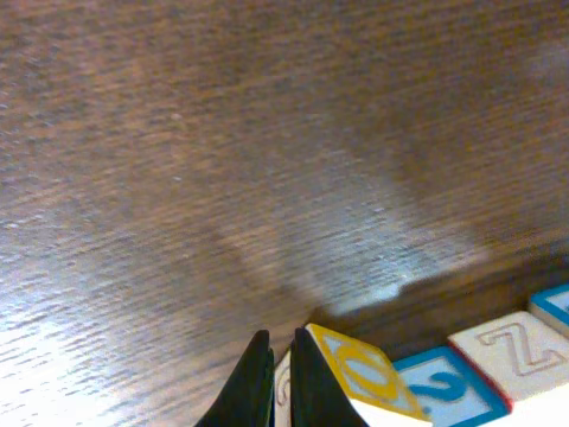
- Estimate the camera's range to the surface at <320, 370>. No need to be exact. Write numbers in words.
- Seven centimetres.
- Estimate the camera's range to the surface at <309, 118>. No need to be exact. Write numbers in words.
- Ten centimetres.
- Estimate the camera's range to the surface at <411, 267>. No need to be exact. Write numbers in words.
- Twelve centimetres.
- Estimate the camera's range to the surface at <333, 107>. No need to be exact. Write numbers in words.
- Ten centimetres.
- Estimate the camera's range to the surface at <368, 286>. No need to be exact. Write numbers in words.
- Twelve centimetres.
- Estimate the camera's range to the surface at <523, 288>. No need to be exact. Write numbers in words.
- Thirteen centimetres.
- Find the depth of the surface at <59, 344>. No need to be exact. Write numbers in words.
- Ten centimetres.
